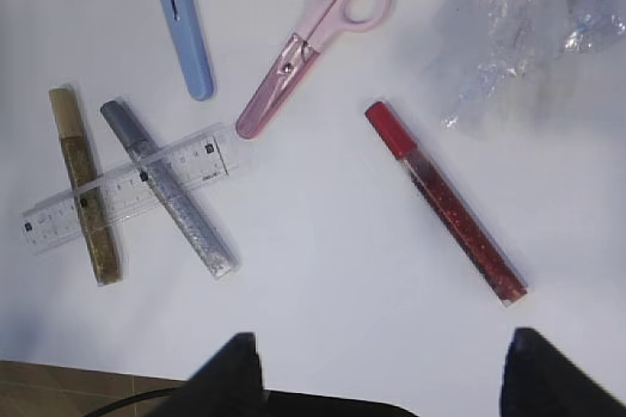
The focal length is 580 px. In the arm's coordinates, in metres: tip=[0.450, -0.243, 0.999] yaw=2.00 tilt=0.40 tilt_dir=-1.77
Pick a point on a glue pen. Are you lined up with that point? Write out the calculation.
Glue pen: at (443, 202)
Going straight down, the gripper lands at: (497, 198)
Offset right in the picture ~ -0.027 m
Offset up in the picture ~ -0.002 m
Picture right, in the arm's axes = (cos(yaw), sin(yaw)) = (cos(2.00), sin(2.00)) = (-0.416, 0.909)
Picture up, in the arm's axes = (-sin(yaw), cos(yaw)) = (-0.909, -0.416)
Move = offset right * picture right + offset up * picture up = -0.027 * (-0.416, 0.909) + (-0.002) * (-0.909, -0.416) = (0.013, -0.024) m
Target = tip + move = (0.450, -0.243) + (0.013, -0.024) = (0.463, -0.267) m
Distance to move = sqrt(0.013**2 + (-0.024)**2) = 0.027 m
Lined up (within 0.02 m)? 0.027 >= 0.02, so no
